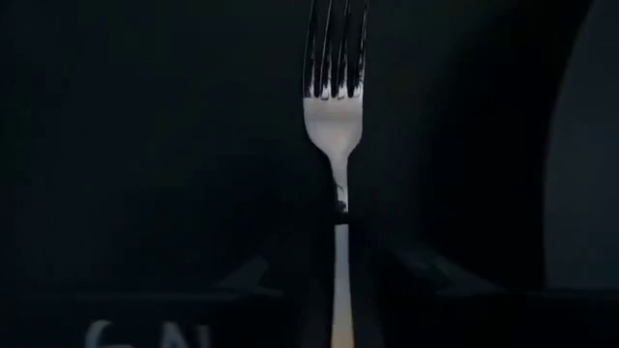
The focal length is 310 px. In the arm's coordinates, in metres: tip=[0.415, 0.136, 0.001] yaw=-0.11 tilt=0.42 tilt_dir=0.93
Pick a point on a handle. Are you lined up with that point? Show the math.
Handle: pixel (342, 271)
Spot straight below the gripper: (340, 231)
Offset right in the image ≈ -0.002 m
Offset up in the image ≈ -0.012 m
Image right, in the arm's axes = (cos(yaw), sin(yaw)) = (cos(-0.11), sin(-0.11)) = (0.994, -0.110)
Image up, in the arm's axes = (-sin(yaw), cos(yaw)) = (0.110, 0.994)
Move = offset right * image right + offset up * image up = -0.002 * (0.994, -0.110) + (-0.012) * (0.110, 0.994) = (-0.003, -0.012) m
New position = tip + move = (0.415, 0.136) + (-0.003, -0.012) = (0.412, 0.124) m
Distance to move = sqrt((-0.003)^2 + (-0.012)^2) = 0.012 m
Lined up (within 0.02 m)? 0.012 < 0.02, so yes
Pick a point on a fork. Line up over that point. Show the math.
Fork: pixel (333, 115)
Spot straight below the gripper: (340, 231)
Offset right in the image ≈ -0.005 m
Offset up in the image ≈ 0.038 m
Image right, in the arm's axes = (cos(yaw), sin(yaw)) = (cos(-0.11), sin(-0.11)) = (0.994, -0.110)
Image up, in the arm's axes = (-sin(yaw), cos(yaw)) = (0.110, 0.994)
Move = offset right * image right + offset up * image up = -0.005 * (0.994, -0.110) + 0.038 * (0.110, 0.994) = (-0.001, 0.038) m
New position = tip + move = (0.415, 0.136) + (-0.001, 0.038) = (0.414, 0.174) m
Distance to move = sqrt((-0.001)^2 + 0.038^2) = 0.038 m
Lined up before moving (within 0.02 m)? 0.038 >= 0.02, so no
